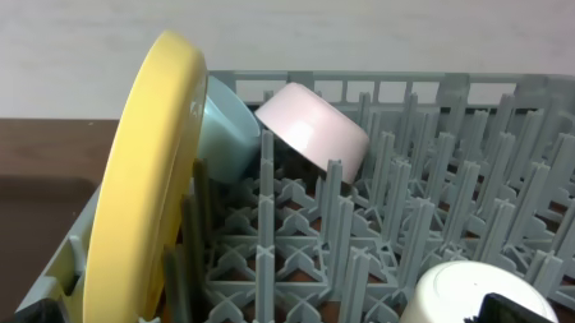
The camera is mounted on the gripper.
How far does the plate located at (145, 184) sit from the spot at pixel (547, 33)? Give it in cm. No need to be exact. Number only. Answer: 59
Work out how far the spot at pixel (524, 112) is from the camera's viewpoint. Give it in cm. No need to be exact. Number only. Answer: 53
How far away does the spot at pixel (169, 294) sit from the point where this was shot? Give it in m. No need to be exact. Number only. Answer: 0.24
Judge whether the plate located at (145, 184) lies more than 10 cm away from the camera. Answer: yes
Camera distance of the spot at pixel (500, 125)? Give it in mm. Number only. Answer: 510
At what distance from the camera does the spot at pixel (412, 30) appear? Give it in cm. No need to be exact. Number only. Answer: 56
